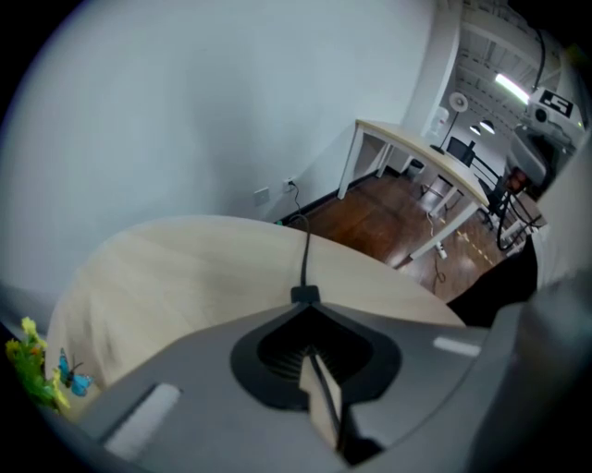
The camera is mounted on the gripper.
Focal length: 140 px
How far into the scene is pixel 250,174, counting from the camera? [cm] around 53.4 centimetres
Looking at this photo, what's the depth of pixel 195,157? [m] around 0.349 metres
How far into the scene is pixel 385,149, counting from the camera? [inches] around 47.4 inches
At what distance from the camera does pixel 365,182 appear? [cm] around 141.1 centimetres
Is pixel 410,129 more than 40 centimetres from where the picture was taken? yep
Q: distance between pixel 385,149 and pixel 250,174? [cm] around 146.9 centimetres
